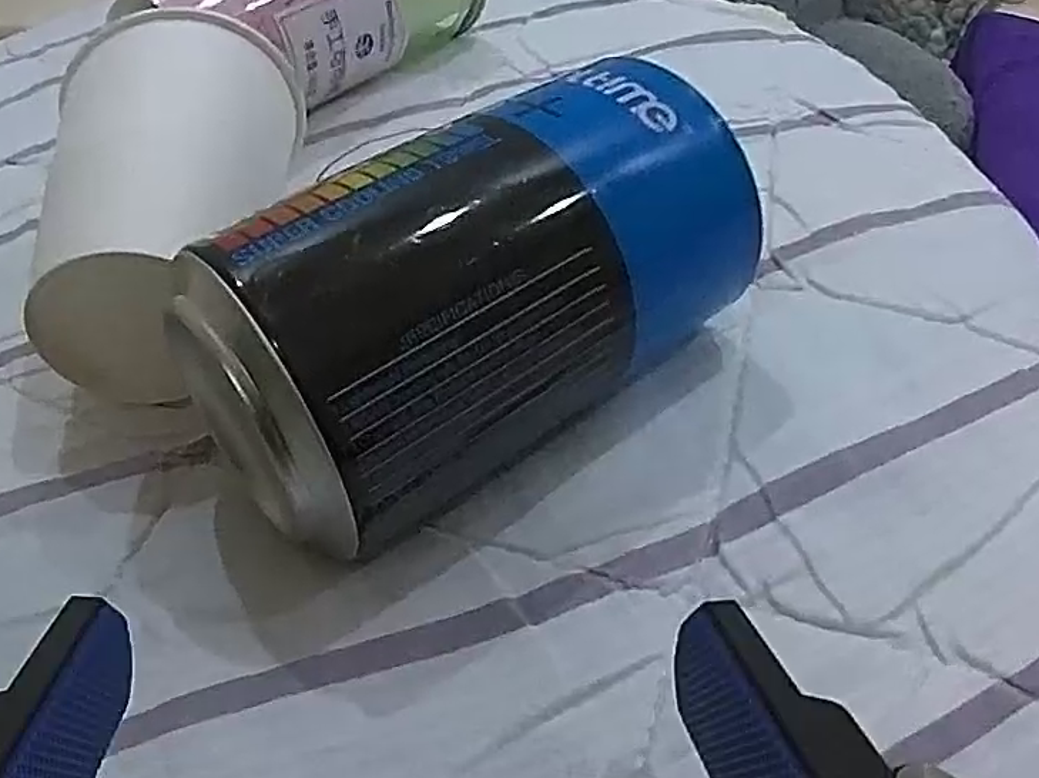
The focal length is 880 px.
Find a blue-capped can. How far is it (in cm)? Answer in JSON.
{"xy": [411, 319], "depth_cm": 13.9}
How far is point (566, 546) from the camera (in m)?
0.160
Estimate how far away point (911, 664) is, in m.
0.130
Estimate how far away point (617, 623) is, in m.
0.146
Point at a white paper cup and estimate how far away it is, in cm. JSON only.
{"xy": [181, 114], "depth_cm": 19.7}
